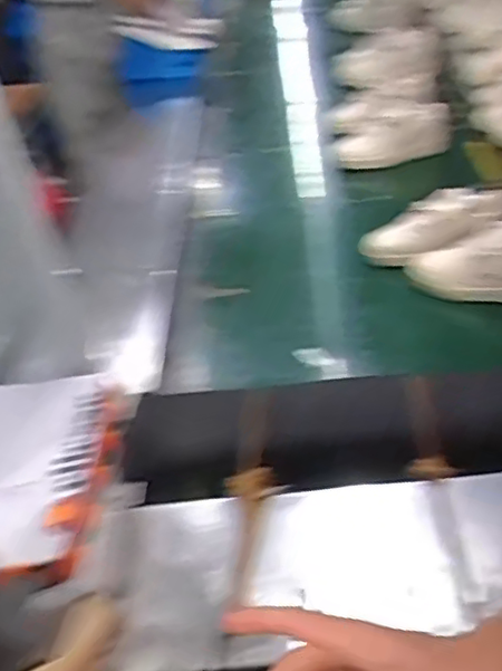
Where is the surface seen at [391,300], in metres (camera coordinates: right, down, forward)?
(0.256, -0.062, 1.280)

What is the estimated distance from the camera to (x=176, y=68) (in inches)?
84.34

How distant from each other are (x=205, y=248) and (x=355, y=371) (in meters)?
0.494

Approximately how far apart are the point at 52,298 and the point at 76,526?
407 mm

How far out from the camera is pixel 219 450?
1.009m

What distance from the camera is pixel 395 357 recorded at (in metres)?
1.230

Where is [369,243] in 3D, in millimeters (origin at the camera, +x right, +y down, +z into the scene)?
(228, -173, 1348)

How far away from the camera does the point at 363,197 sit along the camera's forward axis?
64.69 inches

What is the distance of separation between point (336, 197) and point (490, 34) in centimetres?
51.4

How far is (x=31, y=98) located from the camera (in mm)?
2551

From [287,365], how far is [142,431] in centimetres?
28.2

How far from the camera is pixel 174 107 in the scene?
2176 millimetres

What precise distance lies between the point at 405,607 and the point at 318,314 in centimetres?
59.3

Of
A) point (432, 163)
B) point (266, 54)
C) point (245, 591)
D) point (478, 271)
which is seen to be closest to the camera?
point (245, 591)

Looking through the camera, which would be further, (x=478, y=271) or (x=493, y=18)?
(x=493, y=18)

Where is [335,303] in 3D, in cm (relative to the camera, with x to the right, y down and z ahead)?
(15.6, -5.9, 129.9)

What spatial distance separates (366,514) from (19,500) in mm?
427

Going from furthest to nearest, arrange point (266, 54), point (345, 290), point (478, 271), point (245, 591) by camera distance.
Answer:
point (266, 54), point (345, 290), point (478, 271), point (245, 591)

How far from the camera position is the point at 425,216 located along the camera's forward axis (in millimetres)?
1303

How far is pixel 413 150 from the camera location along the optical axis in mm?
1615

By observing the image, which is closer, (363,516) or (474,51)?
(363,516)

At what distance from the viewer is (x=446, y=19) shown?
1.888 m
